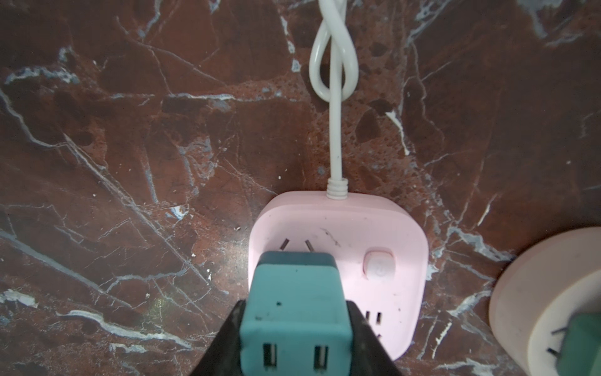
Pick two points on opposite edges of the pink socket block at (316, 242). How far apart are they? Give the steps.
True span ≈ 10.1 cm
Opposite edges: (259, 214), (422, 295)
Apparent span = √((422 - 259)² + (295 - 214)²) = 182 px
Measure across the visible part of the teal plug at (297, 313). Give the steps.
True span ≈ 4.0 cm
Opposite edges: (243, 313), (348, 313)
Apparent span = 348 - 243 = 105 px
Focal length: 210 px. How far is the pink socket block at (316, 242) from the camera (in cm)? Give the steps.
Depth = focal length × true span / apparent span = 210 × 10.1 / 182 = 11.7 cm
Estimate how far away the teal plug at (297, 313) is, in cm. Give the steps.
Depth = focal length × true span / apparent span = 210 × 4.0 / 105 = 8.0 cm
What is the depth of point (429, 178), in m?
0.129
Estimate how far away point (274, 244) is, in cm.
11.8
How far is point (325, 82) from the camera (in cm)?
12.3
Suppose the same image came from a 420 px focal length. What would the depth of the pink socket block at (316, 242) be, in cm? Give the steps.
Depth = focal length × true span / apparent span = 420 × 10.1 / 182 = 23.3 cm
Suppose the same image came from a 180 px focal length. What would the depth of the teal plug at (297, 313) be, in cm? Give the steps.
Depth = focal length × true span / apparent span = 180 × 4.0 / 105 = 6.9 cm
